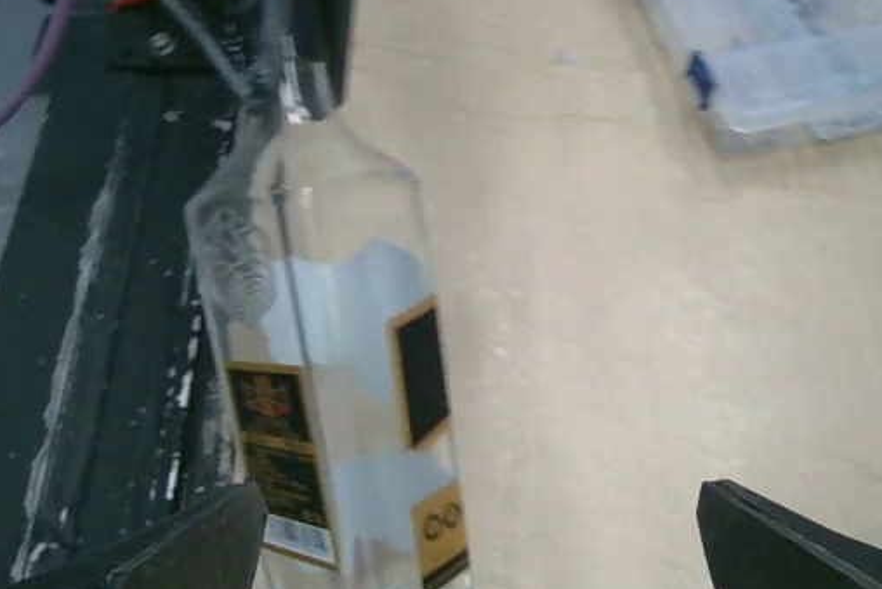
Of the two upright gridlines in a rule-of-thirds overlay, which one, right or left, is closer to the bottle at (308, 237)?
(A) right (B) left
B
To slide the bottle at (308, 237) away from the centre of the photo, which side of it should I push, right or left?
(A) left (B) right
B
